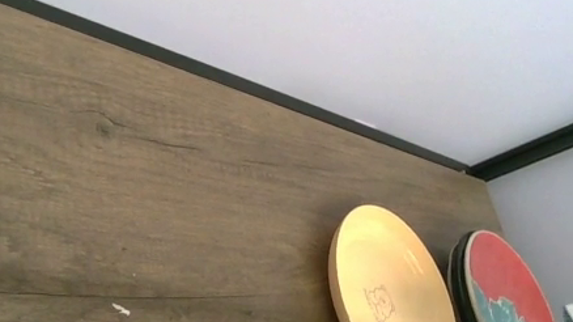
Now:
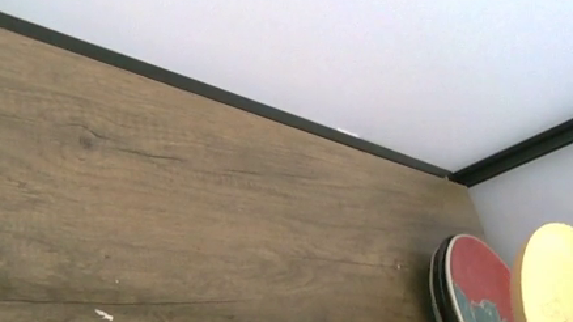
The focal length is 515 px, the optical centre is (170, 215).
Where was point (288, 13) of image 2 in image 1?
out of view
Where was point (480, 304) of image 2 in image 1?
[498, 302]
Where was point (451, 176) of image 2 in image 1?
[469, 169]
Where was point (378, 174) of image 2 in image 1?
[396, 167]
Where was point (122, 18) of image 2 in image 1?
[140, 2]
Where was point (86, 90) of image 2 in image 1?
[104, 76]
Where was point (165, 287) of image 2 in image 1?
[182, 281]
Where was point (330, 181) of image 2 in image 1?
[348, 173]
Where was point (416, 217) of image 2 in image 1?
[434, 212]
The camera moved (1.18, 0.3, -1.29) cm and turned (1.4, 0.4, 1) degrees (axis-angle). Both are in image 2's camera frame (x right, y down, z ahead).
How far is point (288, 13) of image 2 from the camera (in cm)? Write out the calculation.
Same point in image 1: out of view, so can't triangulate
Estimated depth ≈ 51.1 cm
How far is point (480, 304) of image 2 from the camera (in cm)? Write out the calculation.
Same point in image 1: (498, 302)
Lens distortion: small
With the camera's turn undone = (498, 302) rotated by (-1.4, -0.4, -1) degrees = (496, 309)
Disparity in x = 496 − 480 = 16 px
Pixels from centre = 496 − 170 = 326 px
Depth = (focal length × move right − pixels from centre × move ahead) / disparity = (515 × 1.18 − 326 × (-1.29)) / 16 = (607.7 − (-420.54)) / 16 = 1028.24 / 16 = 64.3 cm
